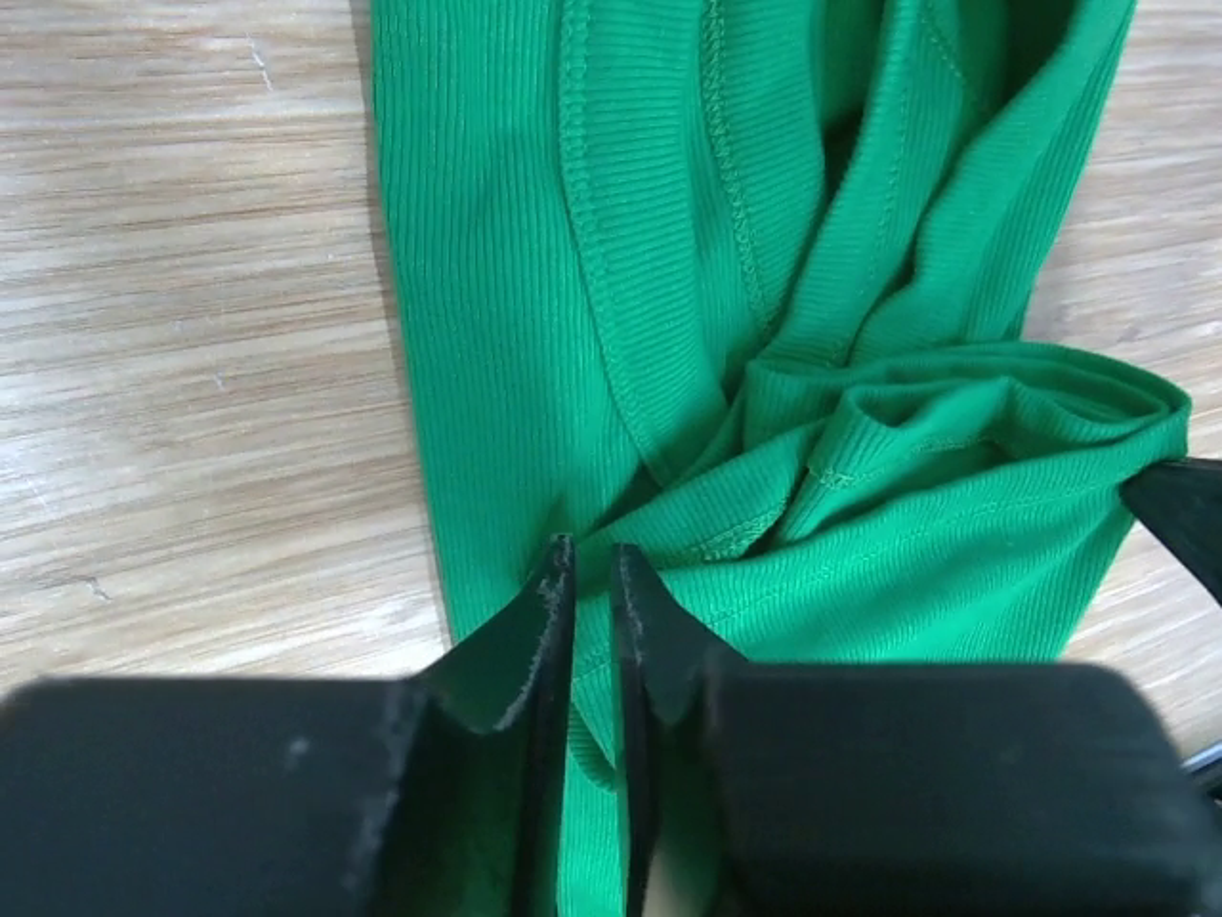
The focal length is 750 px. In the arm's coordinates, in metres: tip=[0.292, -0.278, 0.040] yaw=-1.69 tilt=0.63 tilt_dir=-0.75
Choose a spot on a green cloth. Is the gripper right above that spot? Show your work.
Green cloth: at (718, 247)
Where the gripper would land: (572, 527)
Error right in the picture ≈ 0.034 m
Error up in the picture ≈ 0.056 m
Picture right, in the arm's axes = (cos(yaw), sin(yaw)) = (cos(-1.69), sin(-1.69)) = (-0.119, -0.993)
Picture up, in the arm's axes = (-sin(yaw), cos(yaw)) = (0.993, -0.119)
Move = error right · picture right + error up · picture up = 0.034 · (-0.119, -0.993) + 0.056 · (0.993, -0.119) = (0.052, -0.040) m
Goal = tip + move = (0.292, -0.278) + (0.052, -0.040) = (0.344, -0.318) m
Distance to move = √(0.052² + (-0.040)²) = 0.066 m
Lined up (within 0.02 m)? 0.066 ≥ 0.02, so no
